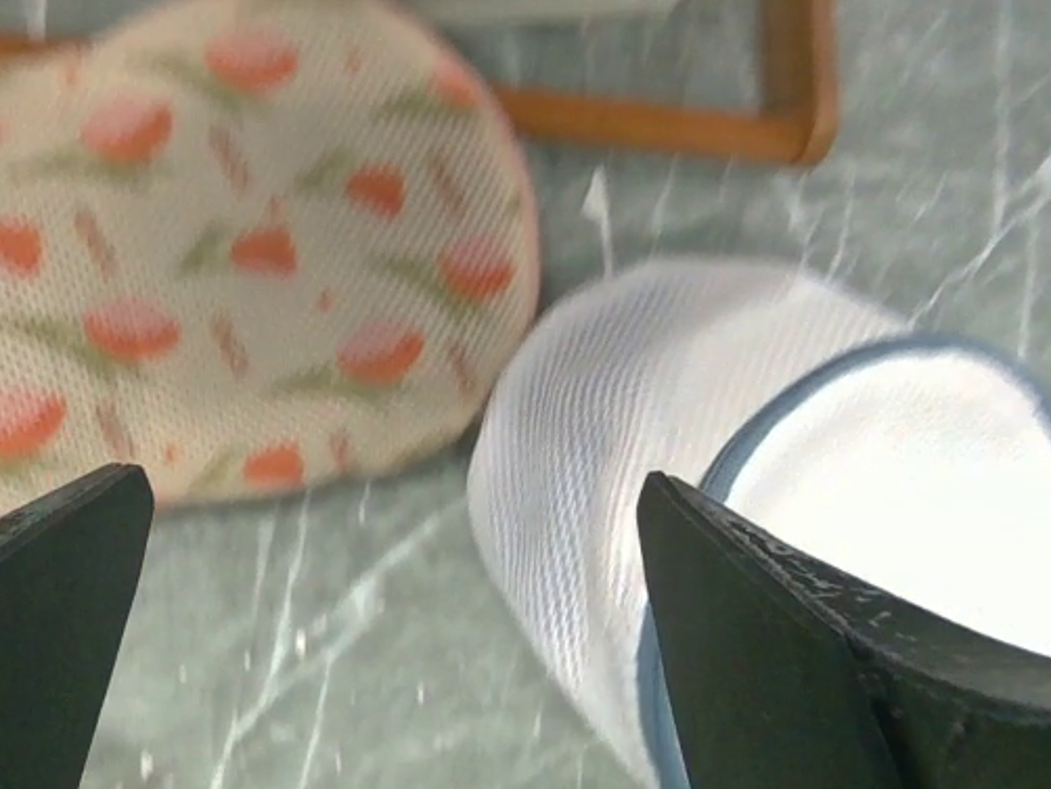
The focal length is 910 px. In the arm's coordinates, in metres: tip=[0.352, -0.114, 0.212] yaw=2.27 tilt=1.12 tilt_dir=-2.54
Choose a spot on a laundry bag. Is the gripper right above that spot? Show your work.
Laundry bag: pixel (26, 268)
Where the gripper would land: (313, 539)
Error right in the picture ≈ -0.096 m
Error up in the picture ≈ 0.077 m
Picture right, in the arm's axes = (cos(yaw), sin(yaw)) = (cos(2.27), sin(2.27)) = (-0.644, 0.765)
Picture up, in the arm's axes = (-sin(yaw), cos(yaw)) = (-0.765, -0.644)
Move = error right × picture right + error up × picture up = -0.096 × (-0.644, 0.765) + 0.077 × (-0.765, -0.644) = (0.003, -0.123) m
Target = tip + move = (0.352, -0.114) + (0.003, -0.123) = (0.355, -0.237) m
Length of the move = √(0.003² + (-0.123)²) = 0.123 m
Lined up (within 0.02 m)? 0.123 ≥ 0.02, so no
